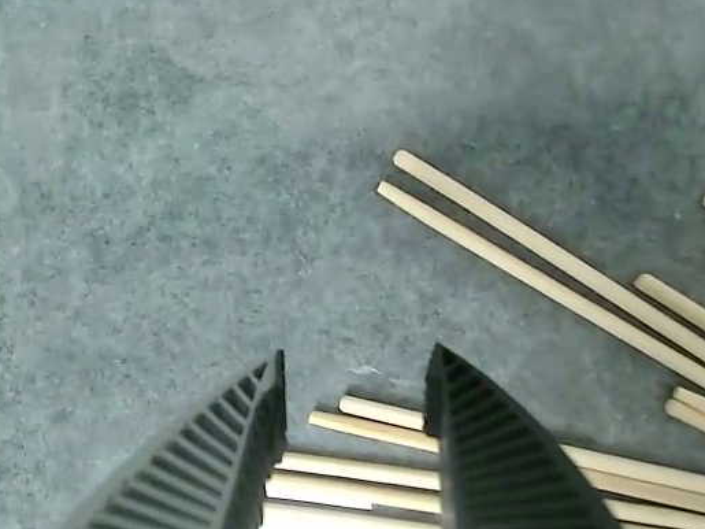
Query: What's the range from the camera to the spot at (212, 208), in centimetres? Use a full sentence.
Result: The camera sees the spot at (212, 208) at a depth of 21.5 centimetres.
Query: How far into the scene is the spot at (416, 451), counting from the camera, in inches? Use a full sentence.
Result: From where the picture was taken, the spot at (416, 451) is about 8.2 inches away.
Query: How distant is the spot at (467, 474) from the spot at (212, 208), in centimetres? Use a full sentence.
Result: Measured point to point, the spot at (212, 208) and the spot at (467, 474) are 14.8 centimetres apart.
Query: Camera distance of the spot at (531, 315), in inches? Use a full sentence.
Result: The distance from the camera to the spot at (531, 315) is 8.1 inches.
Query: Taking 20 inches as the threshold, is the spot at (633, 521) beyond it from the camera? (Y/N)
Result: N
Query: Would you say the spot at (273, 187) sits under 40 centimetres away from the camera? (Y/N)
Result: Y
